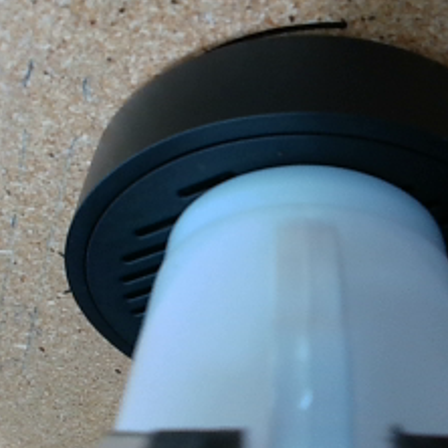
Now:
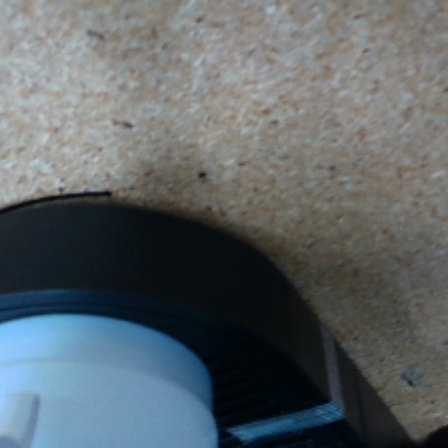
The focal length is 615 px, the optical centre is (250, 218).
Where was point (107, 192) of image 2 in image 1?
[343, 23]
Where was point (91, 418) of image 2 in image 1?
[355, 253]
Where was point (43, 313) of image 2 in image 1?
[286, 144]
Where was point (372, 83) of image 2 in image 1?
out of view
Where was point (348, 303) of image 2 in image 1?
out of view
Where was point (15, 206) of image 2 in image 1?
[236, 40]
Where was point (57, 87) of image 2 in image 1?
out of view
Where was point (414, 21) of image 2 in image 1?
out of view
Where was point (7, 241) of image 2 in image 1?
[237, 69]
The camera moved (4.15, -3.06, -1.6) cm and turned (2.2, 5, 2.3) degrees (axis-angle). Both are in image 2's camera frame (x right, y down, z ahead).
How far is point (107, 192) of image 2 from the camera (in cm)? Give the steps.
Same point in image 1: (343, 23)
Lens distortion: small
Corrected for the turn = (343, 23) rotated by (-2.2, -5, -2.3) degrees = (281, 48)
Parallax in x = 281 − 107 = 174 px
Pixels from centre = 281 − 250 = 31 px
Depth = (focal length × move right − pixels from centre × move ahead) ÷ parallax = (615 × 4.15 − 31 × (-1.6)) ÷ 174 = (2552.25 − (-49.6)) ÷ 174 = 2601.85 ÷ 174 = 15.0 cm
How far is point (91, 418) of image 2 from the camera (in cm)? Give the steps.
Same point in image 1: (355, 253)
Lens distortion: small
Corrected for the turn = (355, 253) rotated by (-2.2, -5, -2.3) degrees = (302, 273)
Parallax in x = 302 − 91 = 211 px
Pixels from centre = 302 − 250 = 52 px
Depth = (focal length × move right − pixels from centre × move ahead) ÷ parallax = (615 × 4.15 − 52 × (-1.6)) ÷ 211 = (2552.25 − (-83.2)) ÷ 211 = 2635.45 ÷ 211 = 12.5 cm
